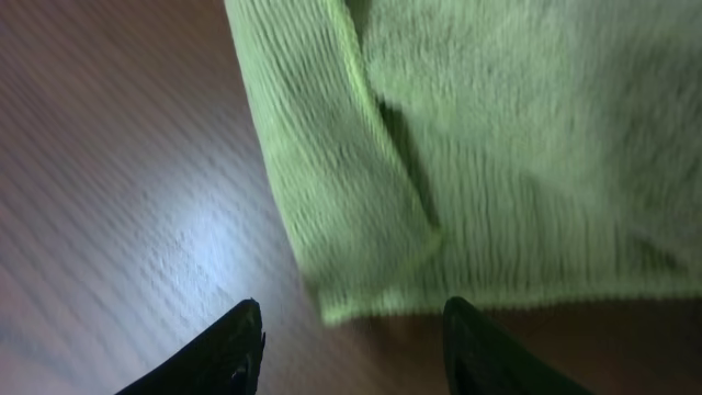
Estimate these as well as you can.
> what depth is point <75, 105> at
5.2 inches.
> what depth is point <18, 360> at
5.6 inches.
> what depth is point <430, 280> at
4.6 inches.
